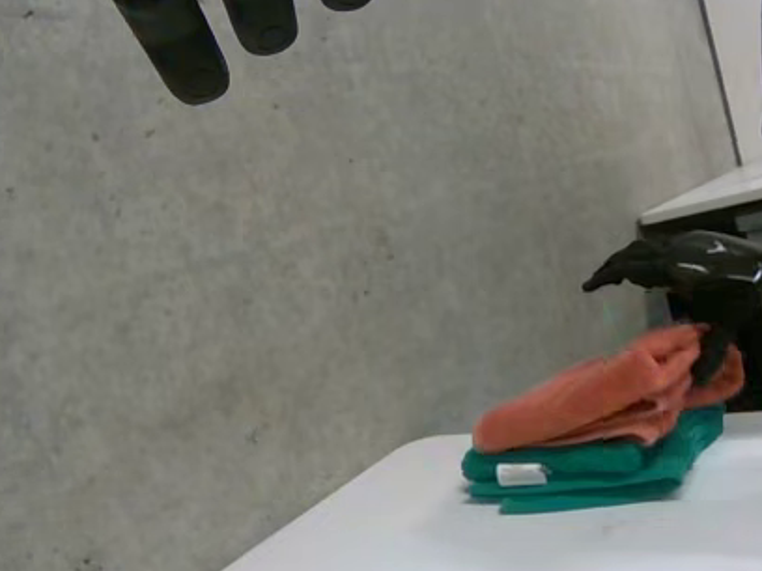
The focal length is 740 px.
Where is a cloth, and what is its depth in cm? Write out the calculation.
Position in the image: (635, 392)
Opposite edges: (590, 363), (624, 438)
Span in pixels = √((624 − 590)² + (438 − 363)²) = 82 px
Physical span ≈ 7.2 cm
Distance from the camera = focal length × physical span / span in pixels = 740 × 7.2 / 82 = 65.0 cm
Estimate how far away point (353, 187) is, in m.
0.995
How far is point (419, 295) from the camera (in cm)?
106.9
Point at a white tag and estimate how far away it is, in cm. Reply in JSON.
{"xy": [510, 474], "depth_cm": 66.9}
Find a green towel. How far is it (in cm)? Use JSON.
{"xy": [578, 489], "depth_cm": 64.5}
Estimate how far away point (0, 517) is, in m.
0.585
